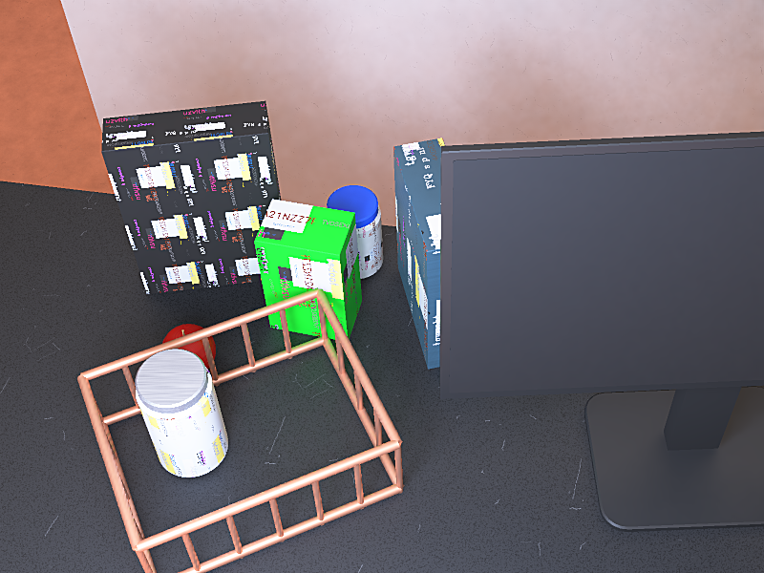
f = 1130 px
Operator: The jar seen at (181,413) — depth, in metres?
Robot: 1.15 meters.
Operator: For this image, determine the depth of the box seen at (193,192). Measure in metres.
Robot: 1.28 meters.
Operator: What's farther from the viewpoint: point (759,519) or point (404,278)?
Robot: Point (404,278).
Operator: Out of point (512,346) and point (105,381), which one is the farther away?
Robot: Point (105,381).
Operator: I need the actual distance from the box seen at (193,192) to the jar seen at (181,413), not the on-screen one. Measure in metres.
Robot: 0.27 meters.
